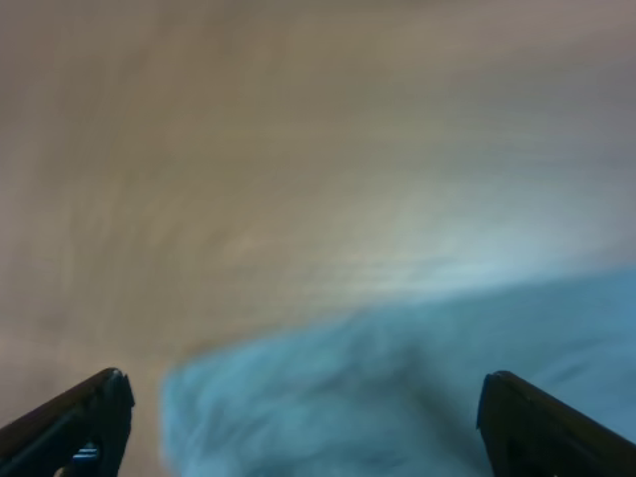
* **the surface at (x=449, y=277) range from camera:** 313 mm
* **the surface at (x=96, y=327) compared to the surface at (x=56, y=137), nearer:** the surface at (x=96, y=327)
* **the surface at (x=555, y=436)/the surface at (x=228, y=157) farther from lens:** the surface at (x=228, y=157)
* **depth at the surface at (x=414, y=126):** 349 mm
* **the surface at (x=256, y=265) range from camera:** 358 mm
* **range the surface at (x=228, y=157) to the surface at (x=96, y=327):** 199 mm
